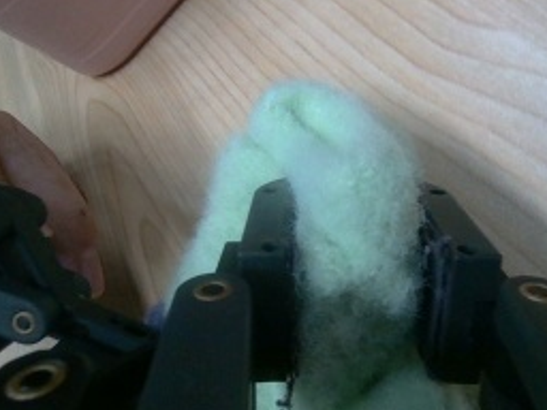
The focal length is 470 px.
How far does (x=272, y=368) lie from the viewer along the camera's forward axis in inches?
3.13

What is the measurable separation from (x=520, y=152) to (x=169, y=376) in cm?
9.9

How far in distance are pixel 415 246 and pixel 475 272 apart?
0.013 metres

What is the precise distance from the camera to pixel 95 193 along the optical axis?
0.674ft

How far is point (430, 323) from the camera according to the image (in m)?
0.078

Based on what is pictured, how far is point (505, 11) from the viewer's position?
5.01 inches

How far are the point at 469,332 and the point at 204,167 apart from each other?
0.119 meters

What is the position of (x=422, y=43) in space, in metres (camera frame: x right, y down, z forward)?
(0.046, -0.050, 0.139)

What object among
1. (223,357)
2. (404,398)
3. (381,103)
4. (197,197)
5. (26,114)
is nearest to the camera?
(223,357)

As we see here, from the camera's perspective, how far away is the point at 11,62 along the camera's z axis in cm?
30.5

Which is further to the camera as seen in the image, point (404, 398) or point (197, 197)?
point (197, 197)

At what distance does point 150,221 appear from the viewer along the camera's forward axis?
0.180 meters

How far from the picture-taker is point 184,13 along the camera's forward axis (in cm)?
21.6

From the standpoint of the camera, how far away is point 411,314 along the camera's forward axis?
0.267 ft

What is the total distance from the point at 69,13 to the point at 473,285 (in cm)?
19.5

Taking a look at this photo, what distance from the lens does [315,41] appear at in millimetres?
164

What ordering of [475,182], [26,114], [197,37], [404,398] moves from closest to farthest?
[404,398] < [475,182] < [197,37] < [26,114]

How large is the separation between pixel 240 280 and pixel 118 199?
0.137m

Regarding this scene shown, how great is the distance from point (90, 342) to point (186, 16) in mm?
169

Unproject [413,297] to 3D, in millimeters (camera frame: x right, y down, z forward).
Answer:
(25, 16, 81)

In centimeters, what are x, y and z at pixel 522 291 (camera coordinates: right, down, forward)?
(3.8, 1.3, 6.9)

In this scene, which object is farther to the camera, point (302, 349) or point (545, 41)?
point (545, 41)

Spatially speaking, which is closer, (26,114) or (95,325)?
(95,325)
